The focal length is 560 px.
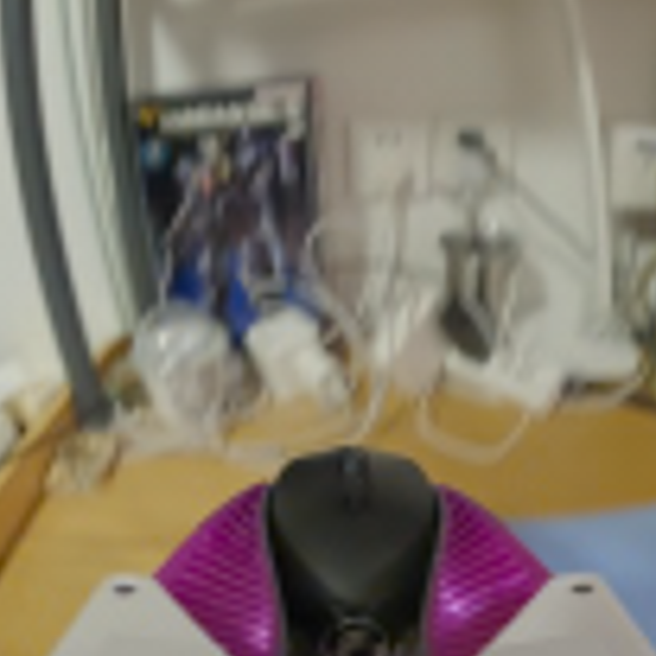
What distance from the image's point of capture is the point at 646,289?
566 mm

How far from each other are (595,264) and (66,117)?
2.090 ft

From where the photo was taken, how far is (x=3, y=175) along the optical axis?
660 mm

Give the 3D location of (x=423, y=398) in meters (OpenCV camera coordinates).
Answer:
(0.094, 0.070, 0.544)

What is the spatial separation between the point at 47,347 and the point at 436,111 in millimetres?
634

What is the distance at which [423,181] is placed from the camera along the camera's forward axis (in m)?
0.596

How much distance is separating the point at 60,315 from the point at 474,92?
479mm

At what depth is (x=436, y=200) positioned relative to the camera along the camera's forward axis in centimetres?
60.5

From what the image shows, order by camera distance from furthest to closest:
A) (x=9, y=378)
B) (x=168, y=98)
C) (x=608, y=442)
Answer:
(x=9, y=378) > (x=168, y=98) > (x=608, y=442)

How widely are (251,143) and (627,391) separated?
1.492ft

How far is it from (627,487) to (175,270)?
0.500 m

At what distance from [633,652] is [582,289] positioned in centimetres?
63.1

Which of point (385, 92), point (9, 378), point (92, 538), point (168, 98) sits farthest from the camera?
point (9, 378)

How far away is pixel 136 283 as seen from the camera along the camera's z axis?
65.1cm

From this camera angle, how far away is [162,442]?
49.9cm

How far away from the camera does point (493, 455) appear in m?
0.462

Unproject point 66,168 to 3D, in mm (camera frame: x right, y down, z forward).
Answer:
(-328, -192, 622)

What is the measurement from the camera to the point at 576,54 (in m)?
0.442

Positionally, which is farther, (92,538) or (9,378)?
(9,378)

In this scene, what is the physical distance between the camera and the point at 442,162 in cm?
58.4

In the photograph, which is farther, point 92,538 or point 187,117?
point 187,117

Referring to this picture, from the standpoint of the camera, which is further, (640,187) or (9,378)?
(9,378)

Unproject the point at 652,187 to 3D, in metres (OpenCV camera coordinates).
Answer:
(0.354, -0.146, 0.520)
